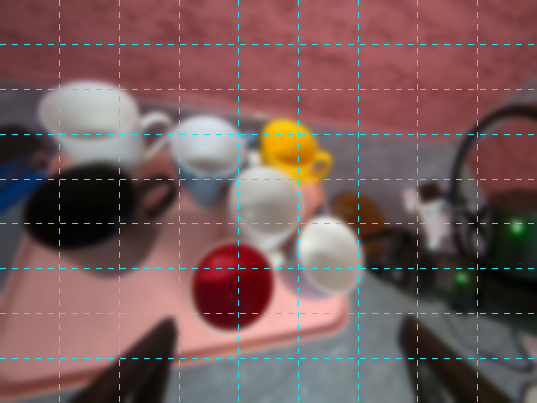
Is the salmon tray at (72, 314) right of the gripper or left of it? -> Looks like left.
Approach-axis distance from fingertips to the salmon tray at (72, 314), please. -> Estimated 4.1in.
